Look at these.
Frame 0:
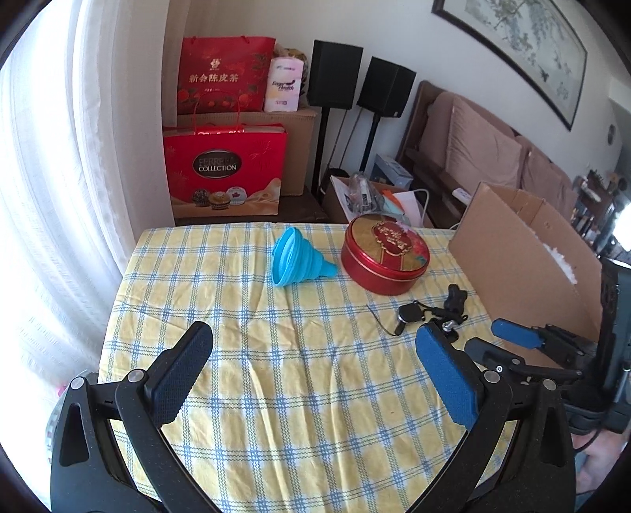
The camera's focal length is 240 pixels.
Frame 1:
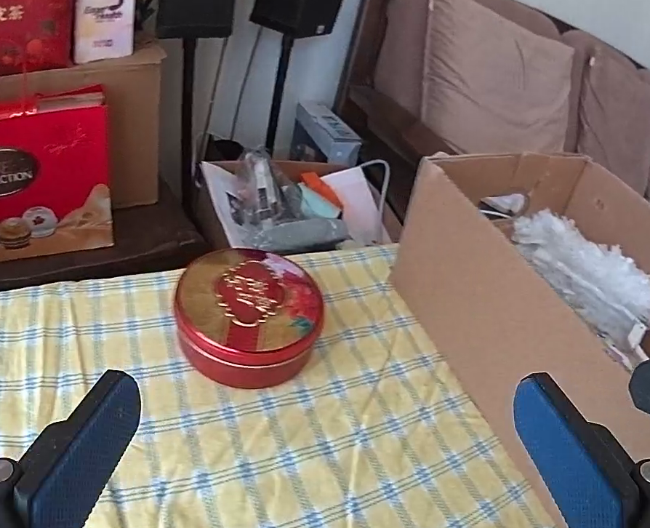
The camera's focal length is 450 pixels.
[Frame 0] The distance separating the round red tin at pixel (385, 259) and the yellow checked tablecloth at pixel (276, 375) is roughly 168mm.
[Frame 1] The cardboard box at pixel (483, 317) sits 327mm from the camera.
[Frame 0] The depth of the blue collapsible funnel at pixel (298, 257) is 247mm.
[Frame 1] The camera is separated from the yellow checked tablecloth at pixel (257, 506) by 253mm.
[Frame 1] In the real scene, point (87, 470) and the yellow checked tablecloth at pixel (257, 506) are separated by 208mm, point to point.
